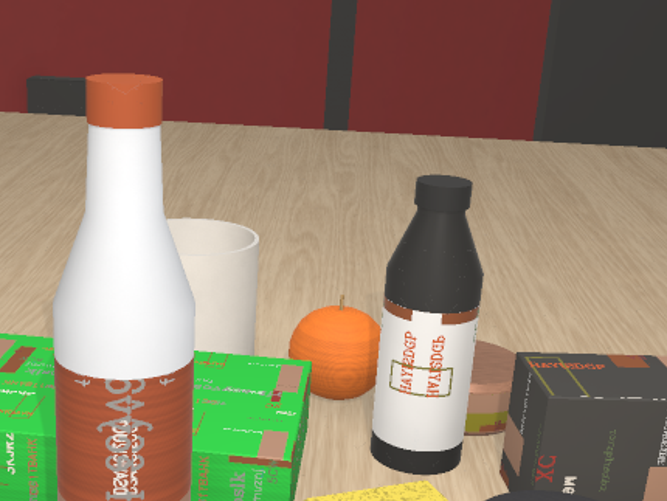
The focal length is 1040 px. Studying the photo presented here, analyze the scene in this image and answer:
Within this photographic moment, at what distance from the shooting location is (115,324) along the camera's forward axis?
0.41 metres

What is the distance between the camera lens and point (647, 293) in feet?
3.10

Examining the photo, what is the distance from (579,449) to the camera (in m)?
0.54

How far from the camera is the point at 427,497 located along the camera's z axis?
1.690 feet

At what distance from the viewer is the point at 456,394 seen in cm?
58.7

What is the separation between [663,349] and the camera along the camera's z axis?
815 mm
